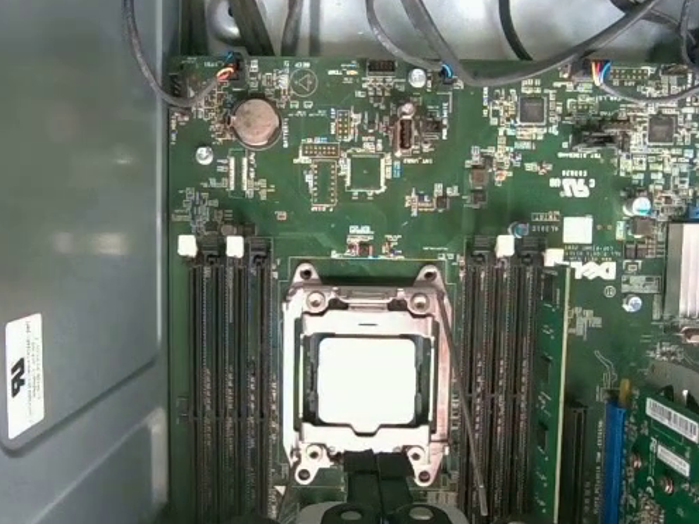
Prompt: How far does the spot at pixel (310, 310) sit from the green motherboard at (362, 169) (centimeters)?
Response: About 6.8 cm.

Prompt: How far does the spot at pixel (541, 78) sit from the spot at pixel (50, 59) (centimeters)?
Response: About 19.9 cm.

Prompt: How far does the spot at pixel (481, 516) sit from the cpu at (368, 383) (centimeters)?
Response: About 8.4 cm.

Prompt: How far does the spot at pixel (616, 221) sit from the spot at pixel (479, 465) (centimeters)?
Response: About 13.0 cm.

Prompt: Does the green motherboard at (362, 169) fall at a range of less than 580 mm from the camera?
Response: Yes.

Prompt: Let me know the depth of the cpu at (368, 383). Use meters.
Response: About 0.252 m.

